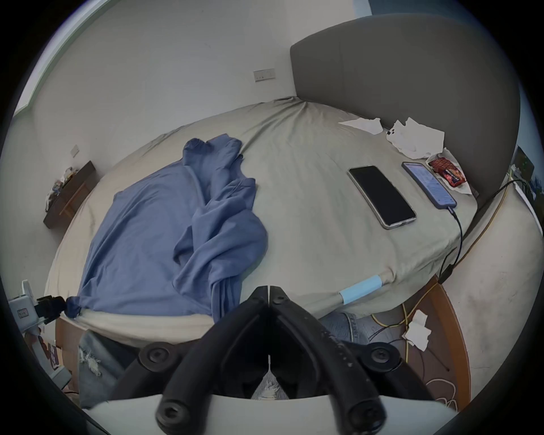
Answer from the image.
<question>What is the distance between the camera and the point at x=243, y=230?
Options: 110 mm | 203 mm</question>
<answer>203 mm</answer>
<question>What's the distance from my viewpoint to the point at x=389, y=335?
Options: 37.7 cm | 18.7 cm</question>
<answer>37.7 cm</answer>
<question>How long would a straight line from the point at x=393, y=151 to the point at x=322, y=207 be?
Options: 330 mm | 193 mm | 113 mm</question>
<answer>330 mm</answer>
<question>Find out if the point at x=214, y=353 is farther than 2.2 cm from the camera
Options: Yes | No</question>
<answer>Yes</answer>
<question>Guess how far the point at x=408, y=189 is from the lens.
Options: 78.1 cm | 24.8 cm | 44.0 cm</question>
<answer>24.8 cm</answer>
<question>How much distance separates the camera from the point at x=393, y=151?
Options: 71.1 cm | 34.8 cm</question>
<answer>34.8 cm</answer>
